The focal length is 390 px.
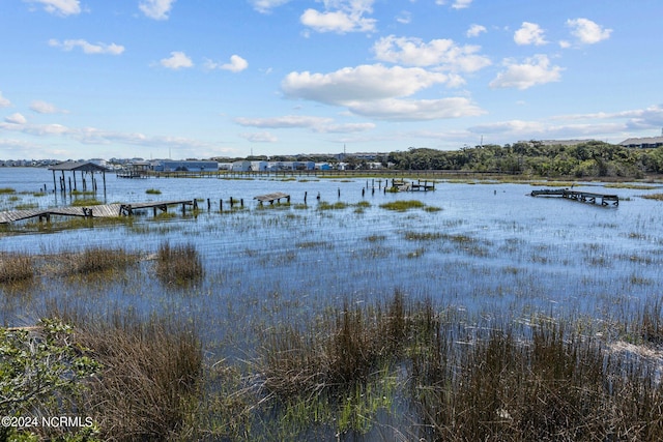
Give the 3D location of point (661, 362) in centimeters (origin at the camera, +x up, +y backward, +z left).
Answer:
(-269, -746, -625)

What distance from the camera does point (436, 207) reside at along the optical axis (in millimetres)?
37375

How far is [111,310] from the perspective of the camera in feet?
34.1

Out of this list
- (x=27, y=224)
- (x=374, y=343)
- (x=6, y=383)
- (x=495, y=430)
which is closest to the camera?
(x=6, y=383)

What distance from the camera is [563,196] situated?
5106cm

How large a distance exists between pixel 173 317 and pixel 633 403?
30.3ft

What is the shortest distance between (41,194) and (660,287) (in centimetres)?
6061

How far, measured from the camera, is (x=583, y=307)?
1068 cm

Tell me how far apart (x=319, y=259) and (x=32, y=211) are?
76.6 feet

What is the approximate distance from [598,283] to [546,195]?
147ft

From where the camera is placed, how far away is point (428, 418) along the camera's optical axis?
5.75 meters

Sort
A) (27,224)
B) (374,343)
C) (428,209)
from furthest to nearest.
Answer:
(428,209)
(27,224)
(374,343)

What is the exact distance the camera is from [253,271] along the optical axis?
14.8 m

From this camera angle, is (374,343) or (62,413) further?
(374,343)

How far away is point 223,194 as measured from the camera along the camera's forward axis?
59.1m

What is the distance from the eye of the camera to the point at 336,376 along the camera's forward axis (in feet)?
22.8

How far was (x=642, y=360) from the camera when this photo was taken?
723cm

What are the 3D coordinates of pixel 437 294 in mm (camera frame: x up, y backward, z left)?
(-2241, -12000, -3235)

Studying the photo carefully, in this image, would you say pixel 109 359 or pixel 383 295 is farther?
pixel 383 295

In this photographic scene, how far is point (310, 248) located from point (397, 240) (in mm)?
5097

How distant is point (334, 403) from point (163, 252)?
38.9 ft

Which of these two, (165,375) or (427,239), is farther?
(427,239)

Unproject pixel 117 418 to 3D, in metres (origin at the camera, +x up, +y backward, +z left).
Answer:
(-2.61, -5.19, 2.82)
